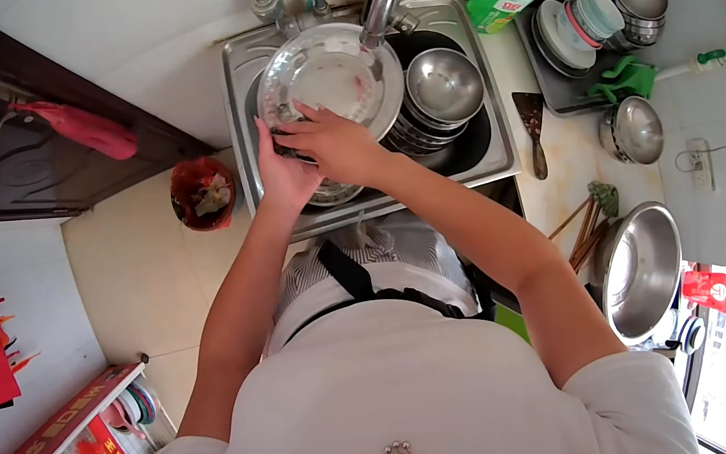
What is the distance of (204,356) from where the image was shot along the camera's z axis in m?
0.33

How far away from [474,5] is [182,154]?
3.898ft

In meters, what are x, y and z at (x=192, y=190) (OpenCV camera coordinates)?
(-0.686, -0.138, 1.211)

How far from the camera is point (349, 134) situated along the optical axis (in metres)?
0.39

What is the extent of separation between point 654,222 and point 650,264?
0.469ft

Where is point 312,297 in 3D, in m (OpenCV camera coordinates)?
(-0.061, 0.085, 0.394)

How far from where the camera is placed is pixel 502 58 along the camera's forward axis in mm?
644

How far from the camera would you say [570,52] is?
61.4cm

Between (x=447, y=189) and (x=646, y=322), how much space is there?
795 mm

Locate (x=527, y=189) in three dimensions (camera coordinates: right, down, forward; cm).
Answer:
(35.9, -8.1, 66.7)

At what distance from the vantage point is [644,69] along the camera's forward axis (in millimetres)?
588

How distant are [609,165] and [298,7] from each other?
848 millimetres

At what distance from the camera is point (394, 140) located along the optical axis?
68.8 centimetres

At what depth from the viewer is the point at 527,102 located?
66.1 centimetres

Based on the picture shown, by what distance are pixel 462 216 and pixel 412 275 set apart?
0.328 feet

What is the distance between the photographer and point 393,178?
1.220 feet

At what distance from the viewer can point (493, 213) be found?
340 millimetres
